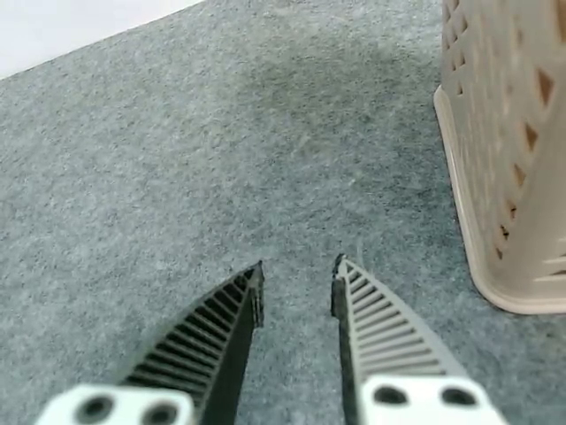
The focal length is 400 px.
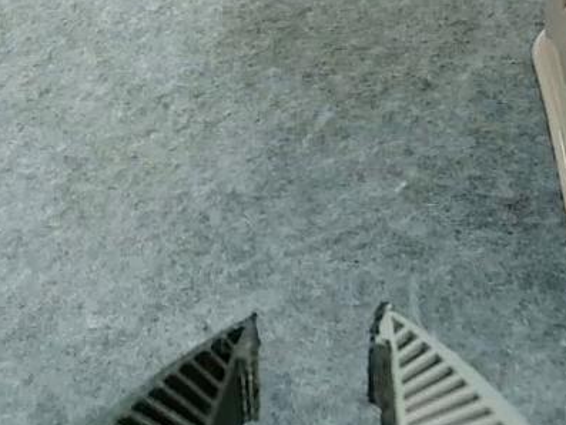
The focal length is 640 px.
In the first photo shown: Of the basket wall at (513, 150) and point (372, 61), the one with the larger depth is point (372, 61).
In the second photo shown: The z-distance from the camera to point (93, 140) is 276 mm.
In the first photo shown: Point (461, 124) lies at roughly 187 mm from the camera.
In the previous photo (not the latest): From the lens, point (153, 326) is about 210 mm away.
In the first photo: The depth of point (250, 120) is 276 mm.
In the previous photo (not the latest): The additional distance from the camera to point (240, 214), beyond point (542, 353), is 81 mm.
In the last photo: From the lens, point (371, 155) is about 225 mm away.
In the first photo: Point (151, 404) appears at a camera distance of 74 mm.
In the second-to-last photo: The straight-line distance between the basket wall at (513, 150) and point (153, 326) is 181 mm.
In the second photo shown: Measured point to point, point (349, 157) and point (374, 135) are 12 mm apart.
